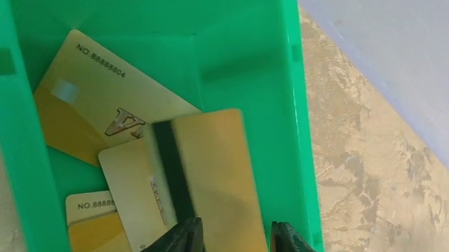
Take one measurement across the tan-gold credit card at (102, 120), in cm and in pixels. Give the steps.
True size ≈ 5.1 cm
Opposite edges: (78, 157), (136, 69)
Apparent size = sqrt((136 - 78)^2 + (157 - 69)^2) = 105 px
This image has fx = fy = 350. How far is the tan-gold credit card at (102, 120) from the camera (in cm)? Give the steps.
Distance = focal length * true size / apparent size = 350 * 5.1 / 105 = 17.0 cm
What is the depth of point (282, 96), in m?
0.16
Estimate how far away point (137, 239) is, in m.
0.18
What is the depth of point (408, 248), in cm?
39.5
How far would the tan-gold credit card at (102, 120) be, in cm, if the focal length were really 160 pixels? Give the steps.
Distance = focal length * true size / apparent size = 160 * 5.1 / 105 = 7.8 cm
